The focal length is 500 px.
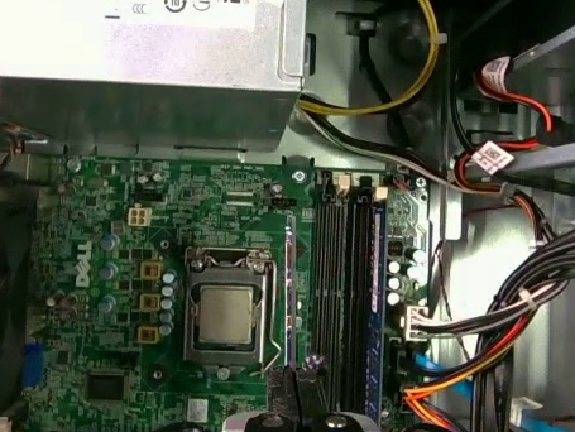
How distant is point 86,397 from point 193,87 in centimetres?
21.3

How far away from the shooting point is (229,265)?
0.289 metres

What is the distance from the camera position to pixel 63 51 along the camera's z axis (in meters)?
0.148

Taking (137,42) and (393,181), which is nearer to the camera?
(137,42)

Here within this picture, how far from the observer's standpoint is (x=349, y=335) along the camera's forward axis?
0.959 ft

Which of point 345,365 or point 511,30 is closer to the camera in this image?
point 511,30

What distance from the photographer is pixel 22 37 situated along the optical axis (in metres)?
0.147

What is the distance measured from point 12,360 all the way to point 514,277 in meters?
0.247

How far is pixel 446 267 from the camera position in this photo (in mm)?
317

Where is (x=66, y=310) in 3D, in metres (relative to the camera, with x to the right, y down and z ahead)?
(-0.127, 0.054, 0.283)

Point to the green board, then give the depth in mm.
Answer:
[101,260], 288 mm

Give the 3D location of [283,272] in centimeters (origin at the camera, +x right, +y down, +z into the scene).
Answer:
(-0.3, 3.3, 29.6)

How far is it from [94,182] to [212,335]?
112mm

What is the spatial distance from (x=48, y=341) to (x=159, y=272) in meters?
0.077

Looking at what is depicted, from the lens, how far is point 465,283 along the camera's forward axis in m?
0.319

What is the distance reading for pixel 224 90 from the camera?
0.156 meters

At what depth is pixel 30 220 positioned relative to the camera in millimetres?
233

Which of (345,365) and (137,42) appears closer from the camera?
(137,42)

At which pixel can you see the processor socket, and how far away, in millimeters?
[226,313], 287 millimeters
